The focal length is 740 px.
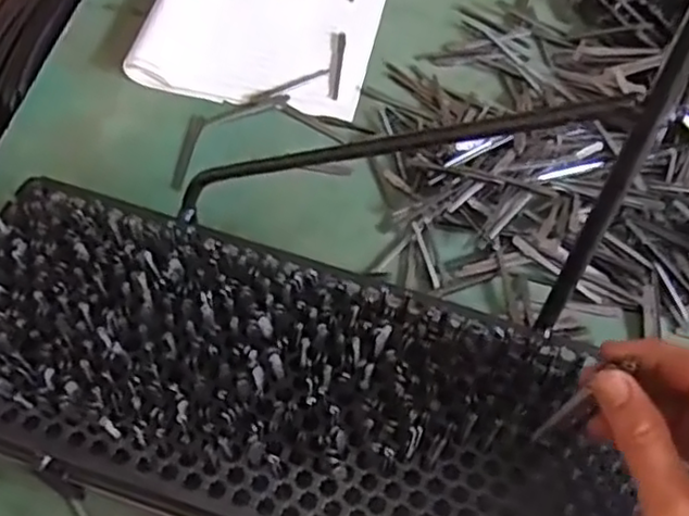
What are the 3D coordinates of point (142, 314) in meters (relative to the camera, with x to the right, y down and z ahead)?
(-0.099, 0.028, 0.365)

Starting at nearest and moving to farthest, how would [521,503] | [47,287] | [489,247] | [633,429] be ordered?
[633,429], [521,503], [47,287], [489,247]

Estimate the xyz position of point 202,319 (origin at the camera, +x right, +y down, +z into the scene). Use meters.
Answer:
(-0.069, 0.030, 0.360)

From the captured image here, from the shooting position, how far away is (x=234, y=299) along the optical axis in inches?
14.56

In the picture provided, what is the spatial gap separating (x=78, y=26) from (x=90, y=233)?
266 mm

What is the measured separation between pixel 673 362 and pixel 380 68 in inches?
14.13

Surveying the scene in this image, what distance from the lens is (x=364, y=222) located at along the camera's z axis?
499 mm

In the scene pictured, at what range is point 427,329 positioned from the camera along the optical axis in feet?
1.188

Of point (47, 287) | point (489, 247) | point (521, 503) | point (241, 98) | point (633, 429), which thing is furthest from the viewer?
point (241, 98)

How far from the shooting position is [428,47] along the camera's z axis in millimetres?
587

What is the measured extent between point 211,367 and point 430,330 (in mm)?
107

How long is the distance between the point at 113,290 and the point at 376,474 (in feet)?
0.517

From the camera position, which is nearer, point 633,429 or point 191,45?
point 633,429

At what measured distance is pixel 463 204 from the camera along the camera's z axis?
1.604 feet

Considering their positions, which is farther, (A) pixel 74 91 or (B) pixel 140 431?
(A) pixel 74 91

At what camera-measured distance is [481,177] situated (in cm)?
49.8

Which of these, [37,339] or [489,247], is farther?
[489,247]

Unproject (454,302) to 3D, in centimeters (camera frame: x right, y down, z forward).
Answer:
(6.9, 2.8, 46.1)

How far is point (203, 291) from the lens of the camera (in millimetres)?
370

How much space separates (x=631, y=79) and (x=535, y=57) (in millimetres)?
77

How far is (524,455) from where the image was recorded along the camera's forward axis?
34.4cm

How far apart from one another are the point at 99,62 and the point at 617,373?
0.451 meters

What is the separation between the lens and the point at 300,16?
588mm
